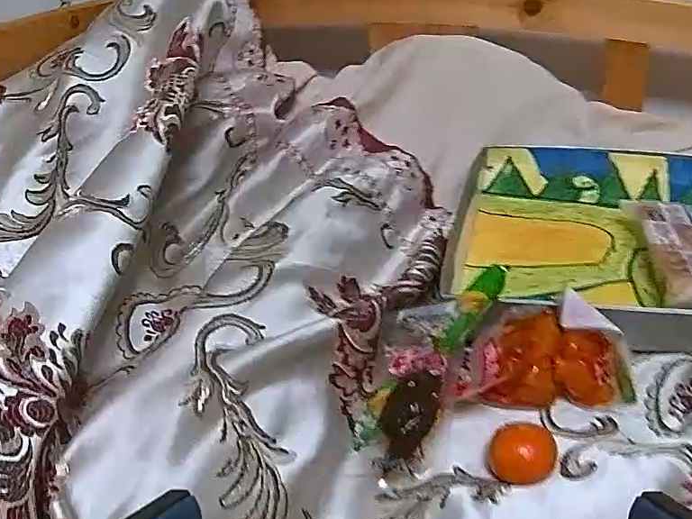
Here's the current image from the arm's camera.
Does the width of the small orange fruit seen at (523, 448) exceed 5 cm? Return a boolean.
false

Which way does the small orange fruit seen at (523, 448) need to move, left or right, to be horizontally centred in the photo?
left

